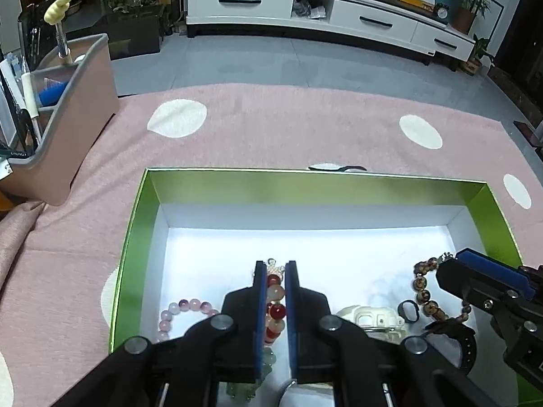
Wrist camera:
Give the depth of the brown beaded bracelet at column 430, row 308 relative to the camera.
approx. 18.8cm
